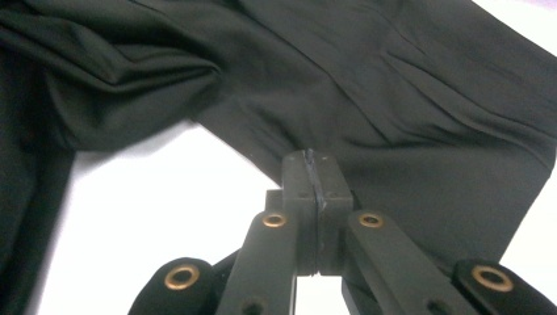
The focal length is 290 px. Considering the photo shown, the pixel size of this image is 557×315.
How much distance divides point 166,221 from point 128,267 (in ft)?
0.062

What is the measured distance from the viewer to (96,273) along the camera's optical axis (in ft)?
0.309

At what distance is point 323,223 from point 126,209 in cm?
7.4

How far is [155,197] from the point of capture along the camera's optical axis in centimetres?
10.8

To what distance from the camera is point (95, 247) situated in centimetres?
9.7

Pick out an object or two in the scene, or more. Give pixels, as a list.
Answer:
- hem [252,152]

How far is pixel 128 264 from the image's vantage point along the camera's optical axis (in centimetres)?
9.7

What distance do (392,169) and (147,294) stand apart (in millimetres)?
113

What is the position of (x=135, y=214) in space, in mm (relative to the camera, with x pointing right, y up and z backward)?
(-52, -21, -104)

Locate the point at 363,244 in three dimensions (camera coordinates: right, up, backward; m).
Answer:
(0.018, -0.019, -0.061)

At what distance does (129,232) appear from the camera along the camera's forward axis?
0.101 m

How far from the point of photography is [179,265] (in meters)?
0.060

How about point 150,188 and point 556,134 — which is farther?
point 556,134

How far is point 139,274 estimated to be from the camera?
0.316 ft

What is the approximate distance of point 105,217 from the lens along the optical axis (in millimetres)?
102

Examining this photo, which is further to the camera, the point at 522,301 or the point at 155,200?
the point at 155,200

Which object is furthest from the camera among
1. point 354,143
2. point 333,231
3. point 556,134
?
point 556,134
